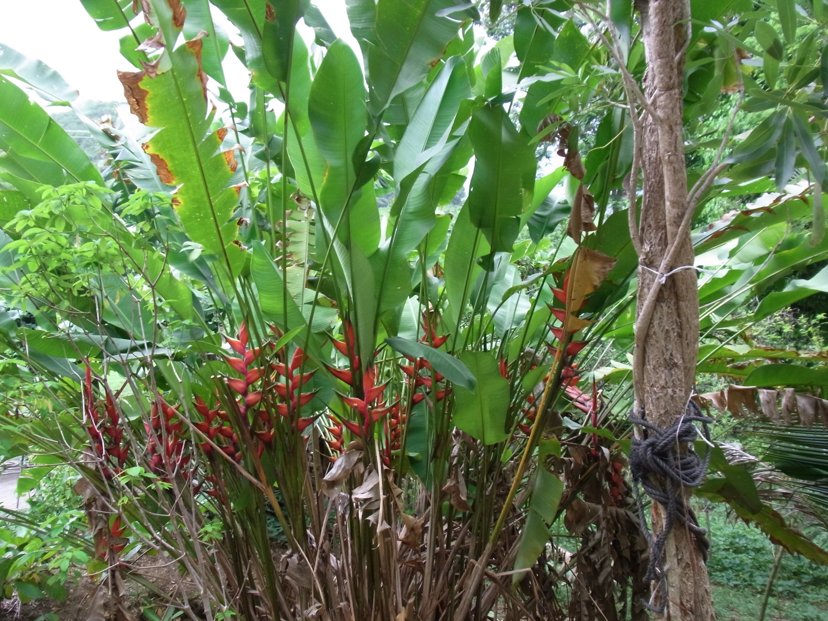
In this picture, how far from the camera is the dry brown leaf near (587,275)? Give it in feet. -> Looks like 7.1 feet.
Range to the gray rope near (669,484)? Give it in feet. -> About 6.4 feet.
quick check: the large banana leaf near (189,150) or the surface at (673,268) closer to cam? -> It's the surface at (673,268).
